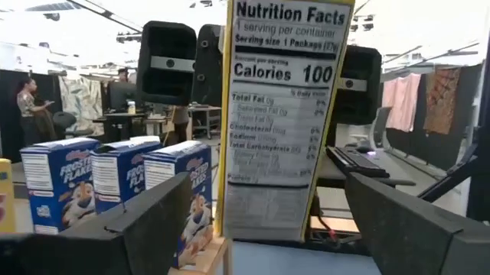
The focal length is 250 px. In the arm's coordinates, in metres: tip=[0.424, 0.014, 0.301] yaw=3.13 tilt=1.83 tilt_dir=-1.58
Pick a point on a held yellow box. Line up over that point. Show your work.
Held yellow box: pixel (282, 114)
Spot straight below the gripper: (269, 215)
Error right in the picture ~ 0.002 m
Error up in the picture ~ -0.018 m (as if seen from straight overhead; perspective puts the point's pixel above the landing spot)
Picture right, in the arm's axes = (cos(yaw), sin(yaw)) = (cos(3.13), sin(3.13)) = (-1.000, 0.012)
Picture up, in the arm's axes = (-sin(yaw), cos(yaw)) = (-0.012, -1.000)
Move = error right * picture right + error up * picture up = 0.002 * (-1.000, 0.012) + (-0.018) * (-0.012, -1.000) = (-0.002, 0.018) m
Goal = tip + move = (0.424, 0.014) + (-0.002, 0.018) = (0.422, 0.032) m
Length of the move = sqrt((-0.002)**2 + 0.018**2) = 0.018 m
Lined up before moving (within 0.02 m)? 0.018 < 0.02, so yes
